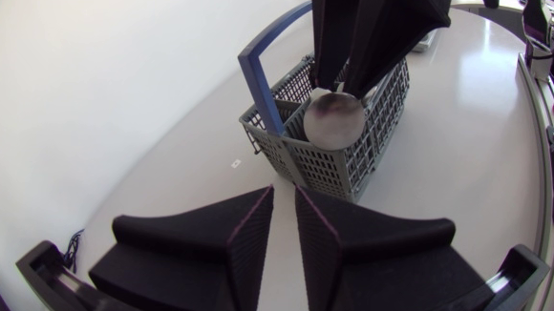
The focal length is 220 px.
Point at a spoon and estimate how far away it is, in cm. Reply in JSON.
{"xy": [331, 119], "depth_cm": 13.0}
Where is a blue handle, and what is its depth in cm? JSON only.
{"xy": [265, 83], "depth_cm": 18.8}
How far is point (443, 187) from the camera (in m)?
0.215
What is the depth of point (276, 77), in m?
0.613
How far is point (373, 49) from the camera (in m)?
0.100
